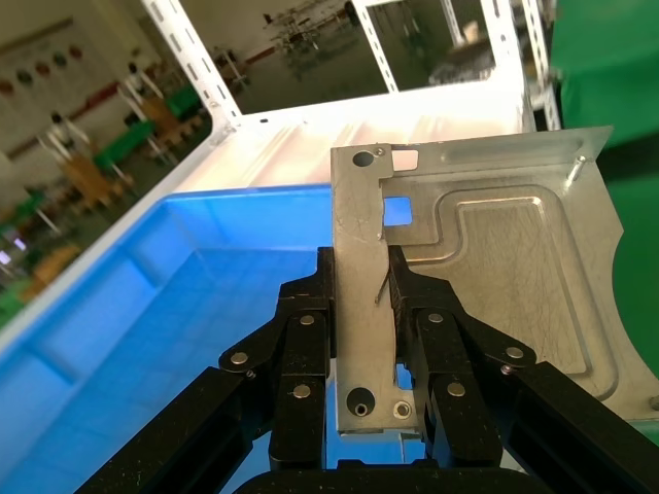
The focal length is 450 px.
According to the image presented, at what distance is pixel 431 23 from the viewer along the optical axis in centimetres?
370.6

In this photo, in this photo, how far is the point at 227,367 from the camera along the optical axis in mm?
104

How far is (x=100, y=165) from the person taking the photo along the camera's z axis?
397.4 cm

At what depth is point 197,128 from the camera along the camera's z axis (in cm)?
450.8

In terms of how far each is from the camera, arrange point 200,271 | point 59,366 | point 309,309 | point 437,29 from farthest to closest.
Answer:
point 437,29 > point 200,271 > point 59,366 > point 309,309

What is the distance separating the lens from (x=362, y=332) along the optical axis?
0.148 metres

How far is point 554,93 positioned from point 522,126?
3.362ft

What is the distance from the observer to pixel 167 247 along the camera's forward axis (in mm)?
462

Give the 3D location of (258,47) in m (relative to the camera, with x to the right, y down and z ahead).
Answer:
(-0.779, -2.198, 4.951)

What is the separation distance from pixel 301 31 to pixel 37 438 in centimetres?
500.6

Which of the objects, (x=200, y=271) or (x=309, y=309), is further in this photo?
(x=200, y=271)

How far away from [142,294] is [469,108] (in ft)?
1.489

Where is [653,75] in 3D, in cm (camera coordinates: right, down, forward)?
(85.4, -45.3, 117.7)

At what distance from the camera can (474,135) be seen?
0.538m

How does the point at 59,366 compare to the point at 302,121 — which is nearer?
the point at 59,366

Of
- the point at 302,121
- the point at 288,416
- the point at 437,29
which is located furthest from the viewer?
the point at 437,29

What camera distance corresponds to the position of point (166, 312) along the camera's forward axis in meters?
0.424

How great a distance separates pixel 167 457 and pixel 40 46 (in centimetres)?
585.0

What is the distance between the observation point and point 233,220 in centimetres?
44.3

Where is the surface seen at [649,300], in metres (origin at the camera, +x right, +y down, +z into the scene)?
(0.391, 0.065, 0.542)

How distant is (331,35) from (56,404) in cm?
486.6

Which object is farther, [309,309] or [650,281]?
[650,281]

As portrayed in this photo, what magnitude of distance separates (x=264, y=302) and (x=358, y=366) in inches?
10.34
